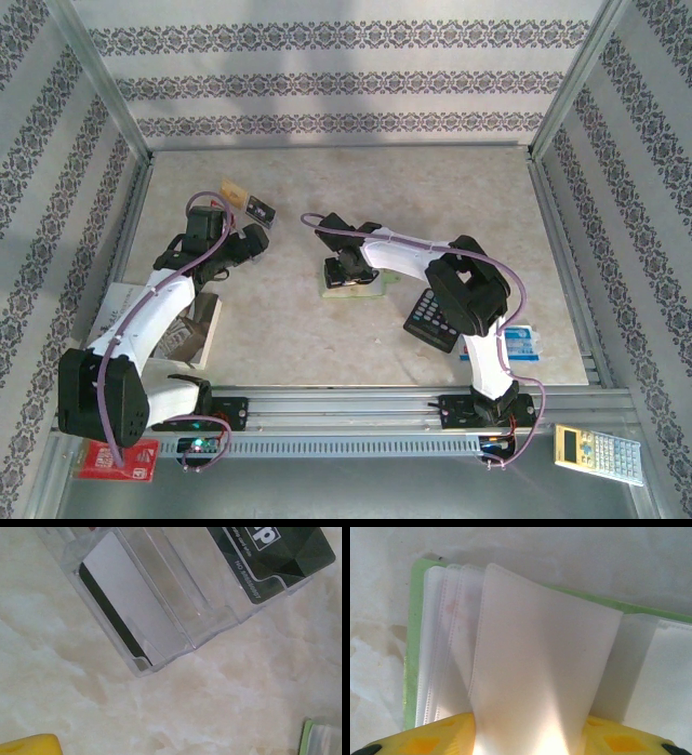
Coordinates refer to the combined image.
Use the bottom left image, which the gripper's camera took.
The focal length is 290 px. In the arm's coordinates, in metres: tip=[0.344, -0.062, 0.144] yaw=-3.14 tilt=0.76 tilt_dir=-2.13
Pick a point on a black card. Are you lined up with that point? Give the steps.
Black card: at (265, 534)
Going straight down, the gripper lands at: (122, 719)
Offset right in the image ≈ 0.056 m
Offset up in the image ≈ 0.112 m
Image right, in the arm's axes = (cos(yaw), sin(yaw)) = (cos(-3.14), sin(-3.14)) = (-1.000, -0.002)
Image up, in the arm's axes = (-sin(yaw), cos(yaw)) = (0.002, -1.000)
Move = offset right × image right + offset up × image up = 0.056 × (-1.000, -0.002) + 0.112 × (0.002, -1.000) = (-0.056, -0.112) m
New position = tip + move = (0.344, -0.062) + (-0.056, -0.112) = (0.288, -0.174) m
Length of the move = √((-0.056)² + (-0.112)²) = 0.125 m
Lined up (within 0.02 m)? 0.125 ≥ 0.02, so no
